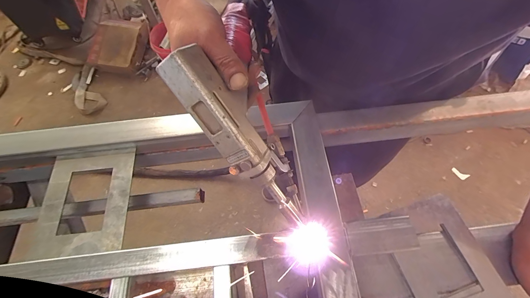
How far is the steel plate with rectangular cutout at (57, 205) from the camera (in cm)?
33.9
